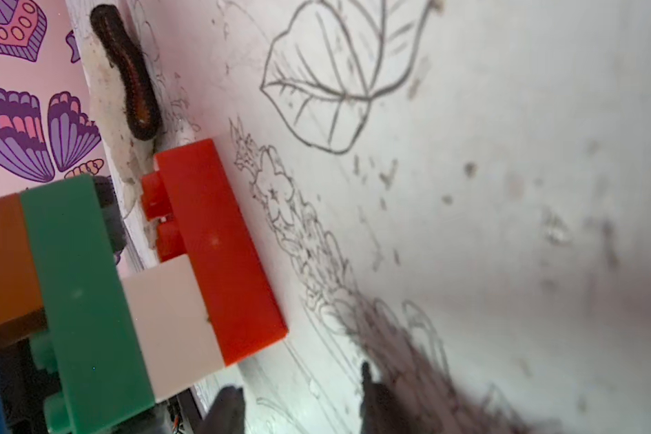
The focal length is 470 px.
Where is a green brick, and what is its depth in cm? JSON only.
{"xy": [98, 353], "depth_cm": 11.9}
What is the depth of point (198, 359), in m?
0.125
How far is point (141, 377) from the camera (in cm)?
12.0
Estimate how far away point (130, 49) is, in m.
0.217
